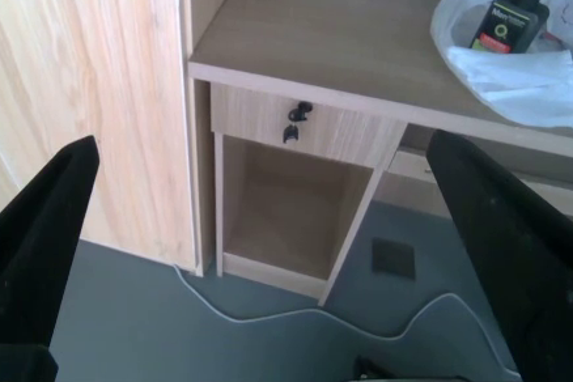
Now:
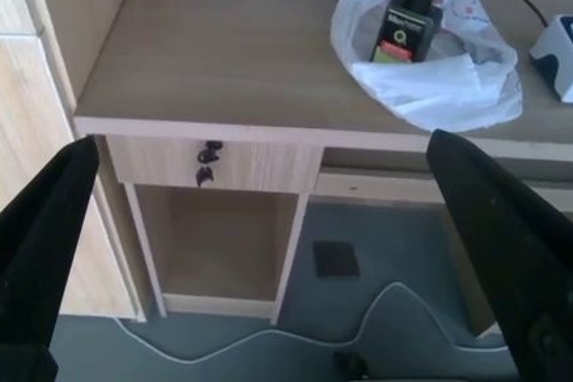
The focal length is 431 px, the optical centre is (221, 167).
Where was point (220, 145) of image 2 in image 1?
[310, 108]
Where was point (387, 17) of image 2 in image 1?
[491, 11]
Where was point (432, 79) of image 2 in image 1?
[527, 69]
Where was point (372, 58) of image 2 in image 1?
[469, 47]
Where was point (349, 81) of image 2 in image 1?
[443, 67]
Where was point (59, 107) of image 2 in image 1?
[179, 52]
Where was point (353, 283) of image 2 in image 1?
[407, 284]
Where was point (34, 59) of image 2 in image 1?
[169, 5]
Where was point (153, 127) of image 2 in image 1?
[255, 81]
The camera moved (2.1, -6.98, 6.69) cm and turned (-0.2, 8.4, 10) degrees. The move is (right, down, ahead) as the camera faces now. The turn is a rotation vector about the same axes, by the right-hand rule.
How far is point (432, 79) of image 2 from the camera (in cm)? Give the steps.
In image 1: (527, 69)
Lens distortion: small
Corrected for the turn = (527, 69) rotated by (0.2, -8.4, -10) degrees = (422, 33)
Shift in y = 33 - 79 = -46 px
Pixels from centre = 33 - 167 = -134 px
Depth = (focal length * move down - pixels from centre * move ahead) / shift = (431 * (-6.98) - (-134) * 6.69) / (-46) = (-3008.38 - (-896.46)) / (-46) = -2111.92 / (-46) = 45.9 cm
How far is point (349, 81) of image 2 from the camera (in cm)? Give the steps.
In image 1: (443, 67)
Lens distortion: small
Corrected for the turn = (443, 67) rotated by (0.2, -8.4, -10) degrees = (349, 42)
Shift in y = 42 - 81 = -39 px
Pixels from centre = 42 - 167 = -125 px
Depth = (focal length * move down - pixels from centre * move ahead) / shift = (431 * (-6.98) - (-125) * 6.69) / (-39) = (-3008.38 - (-836.25)) / (-39) = -2172.13 / (-39) = 55.7 cm
